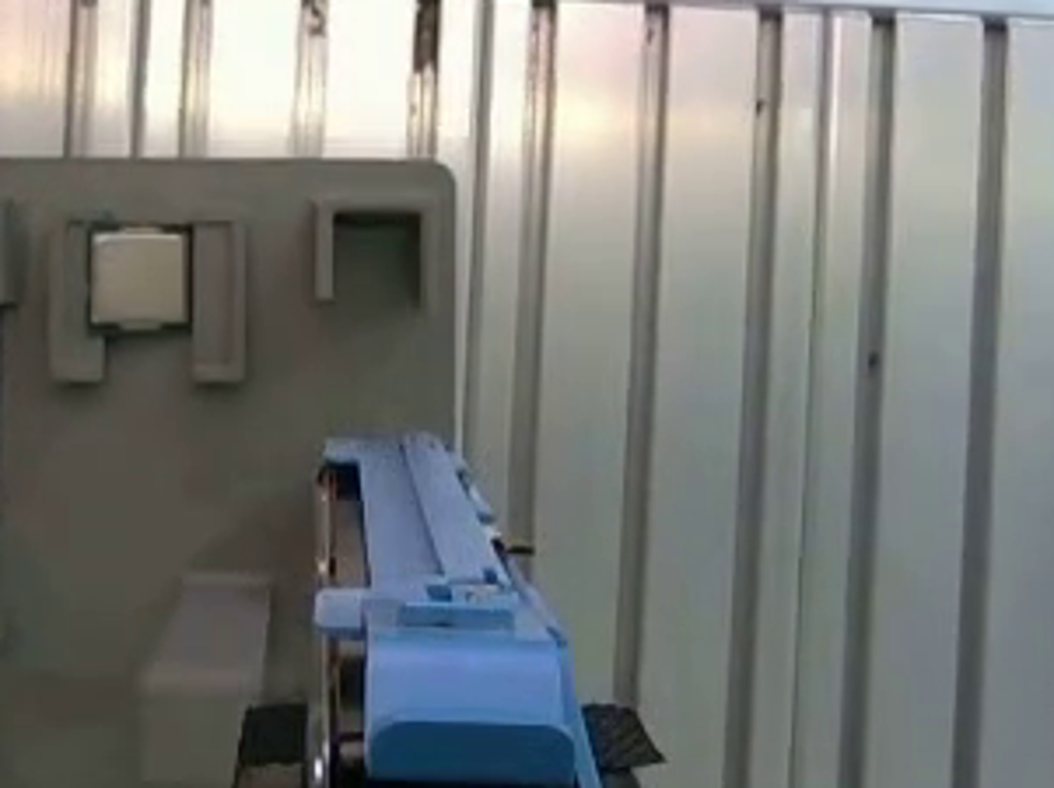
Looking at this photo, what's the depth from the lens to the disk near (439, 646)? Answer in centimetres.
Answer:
13 centimetres
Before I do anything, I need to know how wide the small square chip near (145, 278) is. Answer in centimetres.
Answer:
3 centimetres
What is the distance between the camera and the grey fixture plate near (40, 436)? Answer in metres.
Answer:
0.47 metres
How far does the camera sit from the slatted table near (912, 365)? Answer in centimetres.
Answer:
49 centimetres
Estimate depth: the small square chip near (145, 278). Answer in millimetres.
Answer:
466 millimetres
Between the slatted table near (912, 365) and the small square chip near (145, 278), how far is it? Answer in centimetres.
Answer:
27 centimetres
